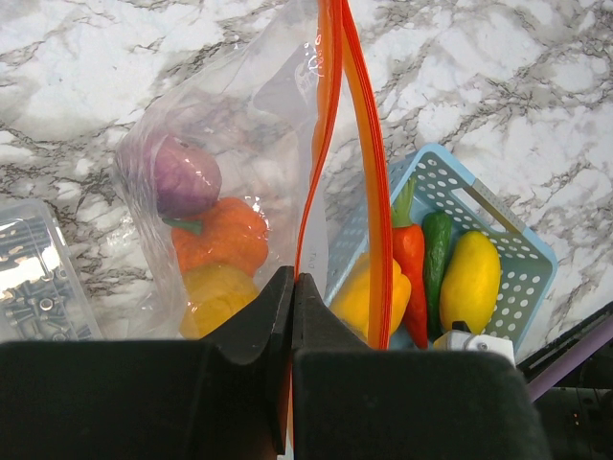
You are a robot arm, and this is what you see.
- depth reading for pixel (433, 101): 438mm
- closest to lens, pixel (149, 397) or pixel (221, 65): pixel (149, 397)
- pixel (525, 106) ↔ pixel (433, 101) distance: 145mm
